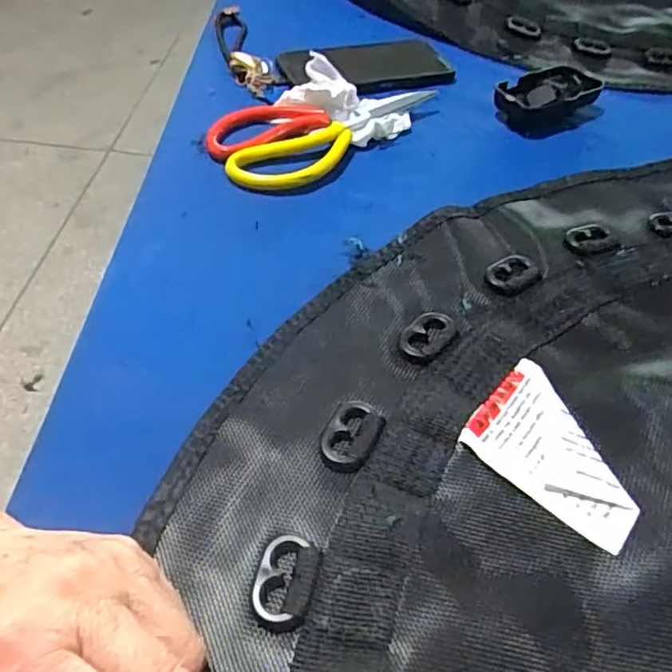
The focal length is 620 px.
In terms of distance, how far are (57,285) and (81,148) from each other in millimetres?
597

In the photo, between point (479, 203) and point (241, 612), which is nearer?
point (241, 612)

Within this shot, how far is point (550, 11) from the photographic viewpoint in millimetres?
711

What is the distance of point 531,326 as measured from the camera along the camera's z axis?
1.266ft

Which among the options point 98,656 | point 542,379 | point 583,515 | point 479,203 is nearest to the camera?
point 98,656

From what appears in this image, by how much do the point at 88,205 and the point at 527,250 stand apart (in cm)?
142.1

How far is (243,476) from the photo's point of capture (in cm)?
30.8

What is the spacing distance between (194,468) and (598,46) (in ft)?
2.15

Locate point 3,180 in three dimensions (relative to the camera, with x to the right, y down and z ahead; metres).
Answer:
(-0.859, -0.401, 1.598)

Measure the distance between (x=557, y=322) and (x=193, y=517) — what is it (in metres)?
0.25

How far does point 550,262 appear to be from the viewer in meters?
0.43

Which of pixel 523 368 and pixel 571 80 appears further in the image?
pixel 571 80

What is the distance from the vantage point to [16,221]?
5.060 feet

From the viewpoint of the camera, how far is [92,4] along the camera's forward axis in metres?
2.40

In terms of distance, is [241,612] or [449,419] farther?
[449,419]

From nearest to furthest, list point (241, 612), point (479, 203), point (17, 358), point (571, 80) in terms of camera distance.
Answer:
point (241, 612) → point (479, 203) → point (571, 80) → point (17, 358)

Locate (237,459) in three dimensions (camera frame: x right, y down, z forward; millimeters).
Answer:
(-50, 63, 314)

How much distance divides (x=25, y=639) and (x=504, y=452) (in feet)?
0.76

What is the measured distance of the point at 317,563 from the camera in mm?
277

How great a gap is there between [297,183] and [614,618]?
1.146 ft

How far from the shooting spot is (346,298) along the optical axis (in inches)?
15.64

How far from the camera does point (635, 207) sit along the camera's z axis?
0.49m

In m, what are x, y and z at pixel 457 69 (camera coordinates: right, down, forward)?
(0.124, -0.273, 0.632)
